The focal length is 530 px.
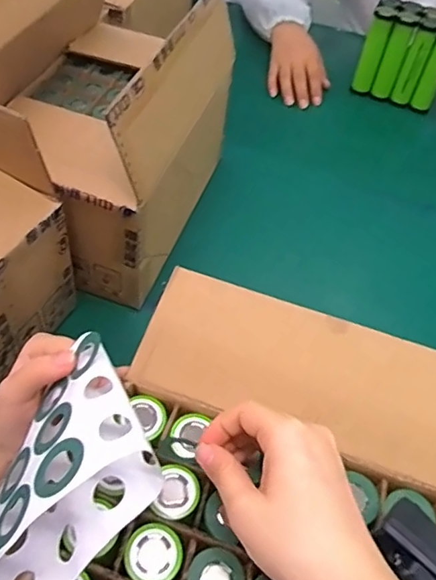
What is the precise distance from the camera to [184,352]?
14.99 inches

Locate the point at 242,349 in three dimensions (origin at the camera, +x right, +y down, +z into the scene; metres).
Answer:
(0.018, 0.043, 0.388)

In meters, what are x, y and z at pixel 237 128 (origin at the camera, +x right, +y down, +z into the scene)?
(0.030, -0.249, 0.802)

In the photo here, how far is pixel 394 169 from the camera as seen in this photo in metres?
0.81

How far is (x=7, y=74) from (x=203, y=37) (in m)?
0.20

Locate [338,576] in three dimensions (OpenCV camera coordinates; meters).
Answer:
(0.053, 0.127, 0.244)

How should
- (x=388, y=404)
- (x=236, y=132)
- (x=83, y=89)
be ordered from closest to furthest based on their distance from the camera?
(x=388, y=404) < (x=83, y=89) < (x=236, y=132)

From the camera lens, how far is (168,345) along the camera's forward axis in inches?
14.94

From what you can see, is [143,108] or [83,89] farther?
[83,89]

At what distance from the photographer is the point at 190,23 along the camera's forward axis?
508 millimetres

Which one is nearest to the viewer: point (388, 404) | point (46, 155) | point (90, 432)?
point (90, 432)

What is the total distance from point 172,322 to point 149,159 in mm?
168

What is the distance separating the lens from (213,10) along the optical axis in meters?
0.55

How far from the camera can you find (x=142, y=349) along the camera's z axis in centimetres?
37.7

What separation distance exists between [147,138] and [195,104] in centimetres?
10.7

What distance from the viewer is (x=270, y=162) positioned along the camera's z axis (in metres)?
0.77

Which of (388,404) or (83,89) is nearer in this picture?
(388,404)

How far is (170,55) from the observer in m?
0.48

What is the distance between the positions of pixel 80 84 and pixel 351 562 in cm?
54.0

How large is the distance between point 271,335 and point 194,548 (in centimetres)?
14.9

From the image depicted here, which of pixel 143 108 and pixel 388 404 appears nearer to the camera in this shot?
pixel 388 404

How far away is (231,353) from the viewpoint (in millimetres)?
386

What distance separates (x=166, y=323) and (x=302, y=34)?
69.1 cm
